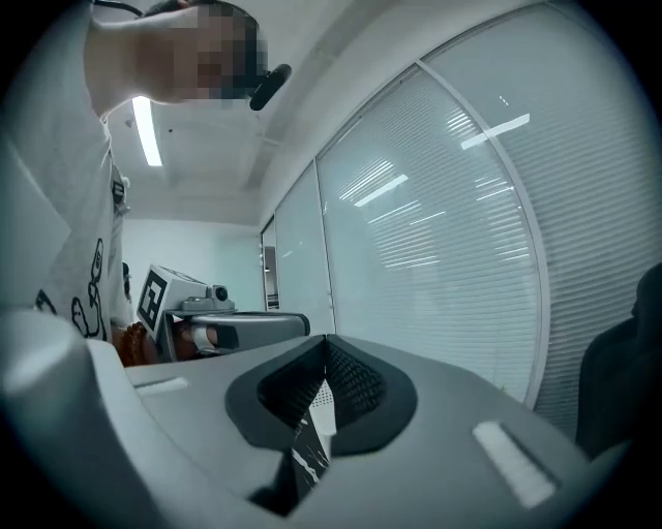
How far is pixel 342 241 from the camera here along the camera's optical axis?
1.059 m

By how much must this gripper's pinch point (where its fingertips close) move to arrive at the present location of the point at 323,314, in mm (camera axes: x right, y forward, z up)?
(-49, 1120, -386)

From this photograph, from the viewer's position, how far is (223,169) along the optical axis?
7.961 feet

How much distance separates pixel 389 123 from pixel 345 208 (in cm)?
60.5

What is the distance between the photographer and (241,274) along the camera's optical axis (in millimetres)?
2659

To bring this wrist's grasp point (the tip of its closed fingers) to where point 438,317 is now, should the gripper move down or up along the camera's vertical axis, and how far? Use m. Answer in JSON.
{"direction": "down", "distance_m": 0.191}

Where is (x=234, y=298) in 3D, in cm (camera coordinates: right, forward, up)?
(-172.0, 251.1, -67.5)

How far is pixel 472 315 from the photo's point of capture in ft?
1.494

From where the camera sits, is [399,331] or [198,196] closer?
[399,331]

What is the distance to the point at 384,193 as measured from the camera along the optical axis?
792 mm

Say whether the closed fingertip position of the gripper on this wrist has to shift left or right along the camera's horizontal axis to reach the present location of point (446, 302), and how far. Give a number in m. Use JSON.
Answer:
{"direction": "right", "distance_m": 0.484}

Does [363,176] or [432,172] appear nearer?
[432,172]

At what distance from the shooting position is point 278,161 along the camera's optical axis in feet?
7.086

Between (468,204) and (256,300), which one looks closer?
(468,204)

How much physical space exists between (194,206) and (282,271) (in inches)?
91.58

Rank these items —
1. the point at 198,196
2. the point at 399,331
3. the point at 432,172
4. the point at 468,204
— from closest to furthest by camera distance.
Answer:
1. the point at 468,204
2. the point at 432,172
3. the point at 399,331
4. the point at 198,196

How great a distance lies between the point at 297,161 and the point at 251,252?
1930mm

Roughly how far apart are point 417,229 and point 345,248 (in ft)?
1.600

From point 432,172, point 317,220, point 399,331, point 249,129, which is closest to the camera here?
point 432,172

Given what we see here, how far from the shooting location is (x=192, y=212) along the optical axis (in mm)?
2299

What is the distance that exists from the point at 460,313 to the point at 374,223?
608mm

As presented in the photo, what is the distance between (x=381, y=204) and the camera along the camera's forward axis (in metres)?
0.810

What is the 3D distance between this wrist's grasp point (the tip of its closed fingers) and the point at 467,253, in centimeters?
65.1

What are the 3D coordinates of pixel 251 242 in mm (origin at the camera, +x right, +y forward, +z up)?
(-1536, 2871, 359)

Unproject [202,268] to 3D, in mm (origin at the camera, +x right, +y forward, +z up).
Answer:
(-2226, 2276, -132)

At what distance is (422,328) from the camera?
621 millimetres

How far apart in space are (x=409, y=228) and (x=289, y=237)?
1397mm
